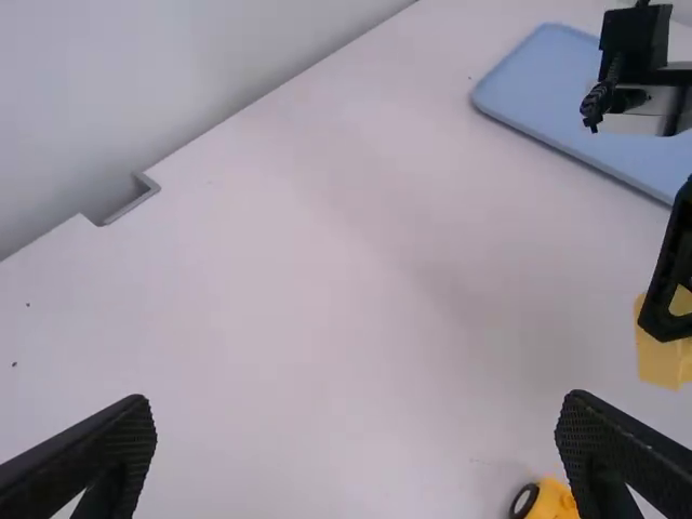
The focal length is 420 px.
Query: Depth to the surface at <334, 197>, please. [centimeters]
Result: 41 cm
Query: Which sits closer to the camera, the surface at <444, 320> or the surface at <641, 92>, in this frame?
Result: The surface at <641, 92>
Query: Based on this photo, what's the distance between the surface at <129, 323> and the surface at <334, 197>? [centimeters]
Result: 21 cm
